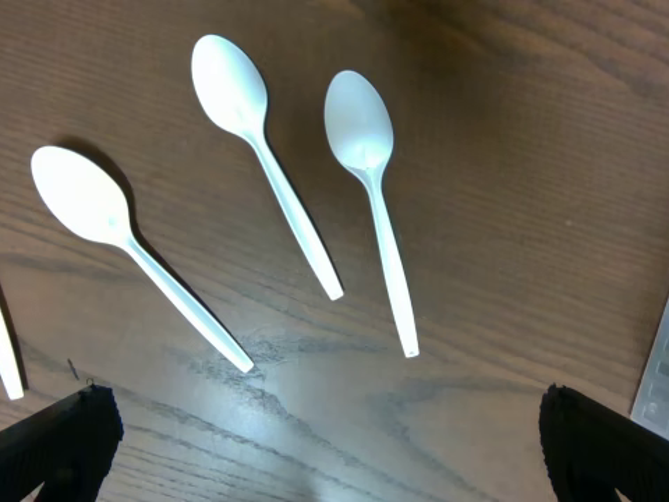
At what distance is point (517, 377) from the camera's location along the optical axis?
26.9cm

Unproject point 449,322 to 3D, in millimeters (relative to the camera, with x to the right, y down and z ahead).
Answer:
(67, 42, 267)

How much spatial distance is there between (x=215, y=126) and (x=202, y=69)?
1.28 inches

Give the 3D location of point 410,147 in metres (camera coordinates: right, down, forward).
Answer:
(0.044, -0.060, 0.263)

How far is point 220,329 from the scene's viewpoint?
0.263 meters

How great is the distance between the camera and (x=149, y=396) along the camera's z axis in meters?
0.264

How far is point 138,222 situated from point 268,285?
3.30 inches

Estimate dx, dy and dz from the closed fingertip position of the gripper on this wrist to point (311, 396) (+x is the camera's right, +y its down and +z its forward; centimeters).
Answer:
(-1.0, 5.2, 17.2)

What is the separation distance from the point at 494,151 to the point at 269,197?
133 millimetres

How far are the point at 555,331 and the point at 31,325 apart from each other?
1.016 ft

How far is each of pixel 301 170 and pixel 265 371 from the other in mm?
119

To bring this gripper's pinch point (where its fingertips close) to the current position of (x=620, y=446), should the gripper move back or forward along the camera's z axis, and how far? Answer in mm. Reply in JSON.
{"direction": "back", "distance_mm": 24}

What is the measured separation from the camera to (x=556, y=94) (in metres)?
0.264

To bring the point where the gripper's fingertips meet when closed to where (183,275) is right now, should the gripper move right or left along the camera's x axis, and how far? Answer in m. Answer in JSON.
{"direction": "left", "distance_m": 0.085}

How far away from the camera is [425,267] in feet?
0.871

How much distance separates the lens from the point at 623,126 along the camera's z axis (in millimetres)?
265

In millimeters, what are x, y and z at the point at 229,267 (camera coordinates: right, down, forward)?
(-61, 9, 263)

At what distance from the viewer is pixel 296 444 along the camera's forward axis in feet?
0.878

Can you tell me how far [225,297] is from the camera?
26.3 cm

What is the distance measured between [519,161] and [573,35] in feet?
0.258

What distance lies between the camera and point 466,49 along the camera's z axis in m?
0.262

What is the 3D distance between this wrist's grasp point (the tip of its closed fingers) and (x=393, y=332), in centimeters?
17.6
